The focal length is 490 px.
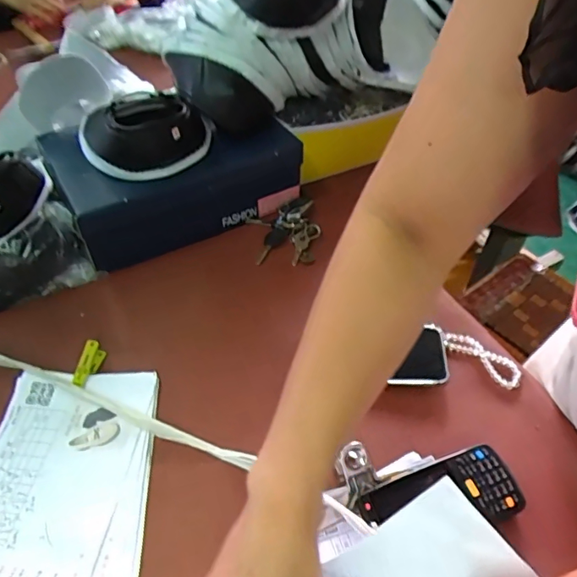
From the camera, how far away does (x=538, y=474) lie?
0.470m

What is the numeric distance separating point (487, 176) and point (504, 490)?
0.309m

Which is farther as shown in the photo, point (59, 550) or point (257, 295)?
point (257, 295)

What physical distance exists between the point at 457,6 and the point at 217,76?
48.2 centimetres

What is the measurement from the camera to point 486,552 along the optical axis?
34.9 cm

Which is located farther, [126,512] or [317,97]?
[317,97]

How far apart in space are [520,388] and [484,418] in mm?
58

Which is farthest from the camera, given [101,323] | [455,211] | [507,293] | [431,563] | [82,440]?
[507,293]

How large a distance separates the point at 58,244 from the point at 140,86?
14.13 inches

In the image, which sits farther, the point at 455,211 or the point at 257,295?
the point at 257,295

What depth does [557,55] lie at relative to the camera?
0.201m

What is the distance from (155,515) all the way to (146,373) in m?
0.152

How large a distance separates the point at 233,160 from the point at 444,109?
0.469m

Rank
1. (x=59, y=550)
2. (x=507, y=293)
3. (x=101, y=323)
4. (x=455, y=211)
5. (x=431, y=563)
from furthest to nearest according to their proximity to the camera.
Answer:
(x=507, y=293)
(x=101, y=323)
(x=59, y=550)
(x=431, y=563)
(x=455, y=211)

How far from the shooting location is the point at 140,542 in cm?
44.4

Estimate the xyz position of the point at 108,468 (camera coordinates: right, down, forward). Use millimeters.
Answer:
(-179, 179, 487)

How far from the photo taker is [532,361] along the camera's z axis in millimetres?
585

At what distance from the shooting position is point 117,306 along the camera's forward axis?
630mm

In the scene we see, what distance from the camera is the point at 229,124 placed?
69.7 cm

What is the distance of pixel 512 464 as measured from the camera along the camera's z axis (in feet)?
1.579

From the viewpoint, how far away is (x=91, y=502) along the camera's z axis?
0.466m

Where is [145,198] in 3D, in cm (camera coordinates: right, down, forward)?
(-18.2, -11.4, 62.2)

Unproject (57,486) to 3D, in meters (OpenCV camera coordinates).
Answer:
(-0.224, 0.192, 0.474)
